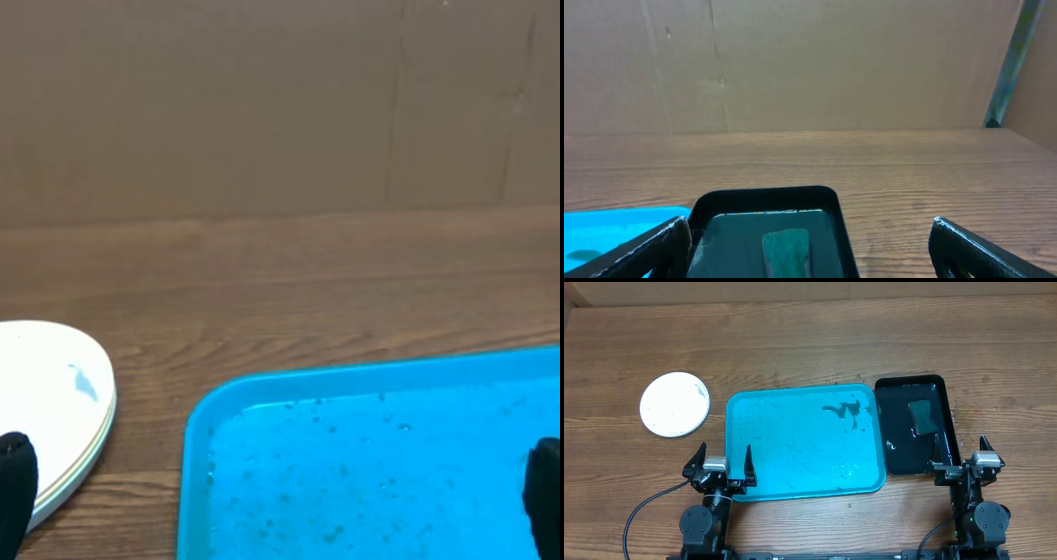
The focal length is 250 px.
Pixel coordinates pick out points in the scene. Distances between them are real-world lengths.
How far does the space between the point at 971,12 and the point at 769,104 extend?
500 mm

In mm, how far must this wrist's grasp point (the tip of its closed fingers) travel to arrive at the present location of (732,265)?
237

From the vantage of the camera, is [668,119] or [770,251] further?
[668,119]

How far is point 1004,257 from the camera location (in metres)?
0.064

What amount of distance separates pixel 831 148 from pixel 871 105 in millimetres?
162

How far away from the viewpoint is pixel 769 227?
337 mm

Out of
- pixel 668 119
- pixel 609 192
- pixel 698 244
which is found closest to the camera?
pixel 698 244

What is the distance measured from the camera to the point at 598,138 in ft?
1.972

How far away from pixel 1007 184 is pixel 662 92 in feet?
2.410

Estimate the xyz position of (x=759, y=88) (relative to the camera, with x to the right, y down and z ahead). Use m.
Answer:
(-0.116, -0.117, 0.594)

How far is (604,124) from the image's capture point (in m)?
0.612

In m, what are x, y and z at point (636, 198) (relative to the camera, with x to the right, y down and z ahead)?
(-0.277, 0.097, 0.398)

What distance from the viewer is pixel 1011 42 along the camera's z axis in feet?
1.962

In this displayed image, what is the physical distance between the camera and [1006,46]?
0.583 metres

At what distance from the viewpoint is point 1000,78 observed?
2.081 ft

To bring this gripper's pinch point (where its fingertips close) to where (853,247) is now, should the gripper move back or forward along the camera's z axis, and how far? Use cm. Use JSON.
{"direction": "forward", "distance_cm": 21.8}

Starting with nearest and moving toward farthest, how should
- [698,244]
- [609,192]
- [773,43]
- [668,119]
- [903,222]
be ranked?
[698,244]
[903,222]
[609,192]
[773,43]
[668,119]

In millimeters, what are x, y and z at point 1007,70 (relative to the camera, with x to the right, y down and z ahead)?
(507, -171, 628)

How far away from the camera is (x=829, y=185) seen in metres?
0.429

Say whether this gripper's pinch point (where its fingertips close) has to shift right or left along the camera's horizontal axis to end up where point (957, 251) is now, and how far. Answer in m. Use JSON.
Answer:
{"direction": "right", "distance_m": 0.047}

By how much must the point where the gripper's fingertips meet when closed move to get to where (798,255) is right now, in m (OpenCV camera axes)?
(-0.010, 0.090, 0.172)

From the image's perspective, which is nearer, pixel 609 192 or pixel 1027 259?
pixel 1027 259

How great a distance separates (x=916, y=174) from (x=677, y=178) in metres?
0.438

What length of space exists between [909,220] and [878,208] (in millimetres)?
44

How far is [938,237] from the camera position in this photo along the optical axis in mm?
89

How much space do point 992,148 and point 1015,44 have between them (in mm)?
271

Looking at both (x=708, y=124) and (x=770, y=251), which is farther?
(x=708, y=124)
